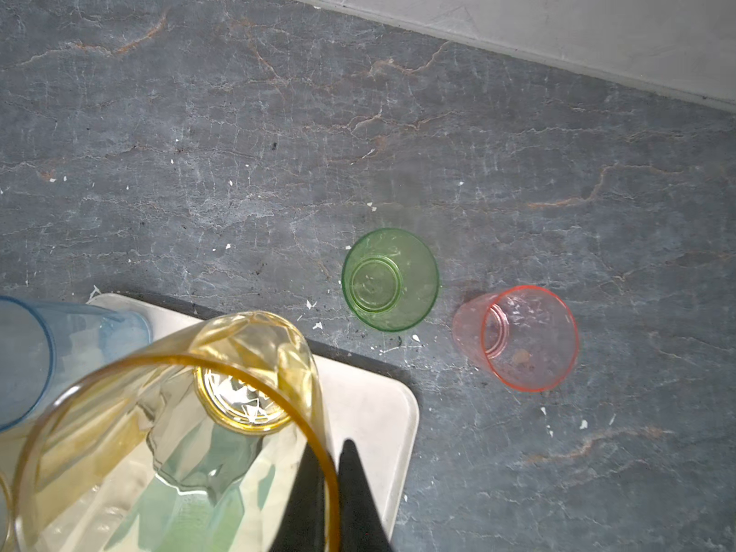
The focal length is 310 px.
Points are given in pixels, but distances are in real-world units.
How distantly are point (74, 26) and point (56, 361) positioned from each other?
0.393 meters

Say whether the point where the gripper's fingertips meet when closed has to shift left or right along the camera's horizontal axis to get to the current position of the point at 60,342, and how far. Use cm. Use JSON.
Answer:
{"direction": "left", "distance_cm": 19.8}

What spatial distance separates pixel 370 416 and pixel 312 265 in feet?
0.553

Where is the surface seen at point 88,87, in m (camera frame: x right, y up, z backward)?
(-0.330, 0.209, -0.329)

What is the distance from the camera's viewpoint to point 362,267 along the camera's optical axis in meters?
0.355

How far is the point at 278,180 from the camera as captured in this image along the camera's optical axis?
0.350 metres

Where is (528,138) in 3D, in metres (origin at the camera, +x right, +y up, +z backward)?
(0.189, 0.154, -0.395)

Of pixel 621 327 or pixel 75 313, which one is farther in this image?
pixel 621 327

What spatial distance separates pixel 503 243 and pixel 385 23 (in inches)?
11.42

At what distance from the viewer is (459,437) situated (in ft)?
1.171

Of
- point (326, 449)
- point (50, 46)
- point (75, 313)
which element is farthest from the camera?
point (50, 46)

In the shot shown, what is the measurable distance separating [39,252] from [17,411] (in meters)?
0.221

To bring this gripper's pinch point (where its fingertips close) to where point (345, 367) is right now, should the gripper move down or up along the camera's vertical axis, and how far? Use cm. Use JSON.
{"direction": "down", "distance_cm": 4.4}

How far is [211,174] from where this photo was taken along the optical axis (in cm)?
34.0

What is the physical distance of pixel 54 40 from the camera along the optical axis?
1.073 ft

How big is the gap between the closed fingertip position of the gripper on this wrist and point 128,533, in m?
0.076

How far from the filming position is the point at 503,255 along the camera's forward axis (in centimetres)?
38.0

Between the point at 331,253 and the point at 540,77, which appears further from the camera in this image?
the point at 540,77

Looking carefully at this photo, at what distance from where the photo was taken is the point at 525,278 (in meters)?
0.381

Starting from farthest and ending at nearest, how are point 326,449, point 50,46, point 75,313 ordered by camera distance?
1. point 50,46
2. point 75,313
3. point 326,449

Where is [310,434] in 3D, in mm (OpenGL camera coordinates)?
(-15, -38, -77)

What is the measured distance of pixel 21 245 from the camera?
30.7 centimetres

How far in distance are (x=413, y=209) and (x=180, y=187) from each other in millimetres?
271

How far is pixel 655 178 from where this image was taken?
1.353 feet

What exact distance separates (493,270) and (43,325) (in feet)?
1.342

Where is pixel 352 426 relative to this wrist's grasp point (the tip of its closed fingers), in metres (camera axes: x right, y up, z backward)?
(-0.007, -0.104, -0.244)
